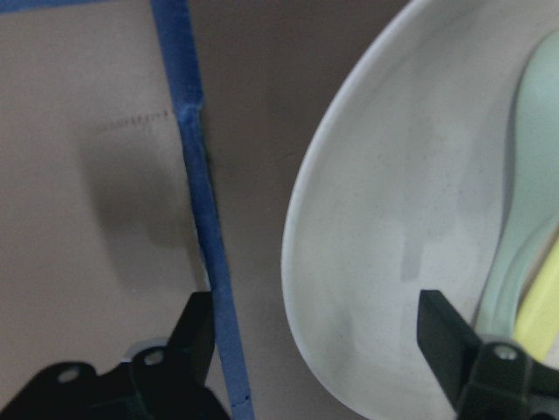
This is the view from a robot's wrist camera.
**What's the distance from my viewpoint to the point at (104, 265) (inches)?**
Looking through the camera, the point at (104, 265) is about 5.9 in away.

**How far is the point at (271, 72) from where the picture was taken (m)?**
The depth of the point at (271, 72) is 0.130 m.

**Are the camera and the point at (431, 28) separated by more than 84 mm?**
yes

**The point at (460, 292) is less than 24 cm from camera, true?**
yes

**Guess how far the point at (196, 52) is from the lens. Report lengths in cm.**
The estimated depth of the point at (196, 52) from the camera is 12.4 cm.

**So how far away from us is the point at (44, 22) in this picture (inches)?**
The camera sees the point at (44, 22) at a depth of 4.5 in.

